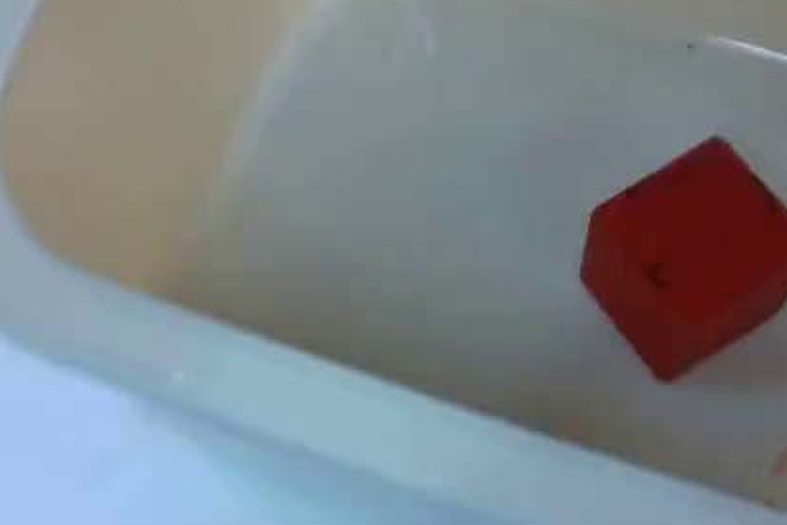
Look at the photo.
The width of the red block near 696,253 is 6cm.
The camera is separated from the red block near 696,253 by 35cm.
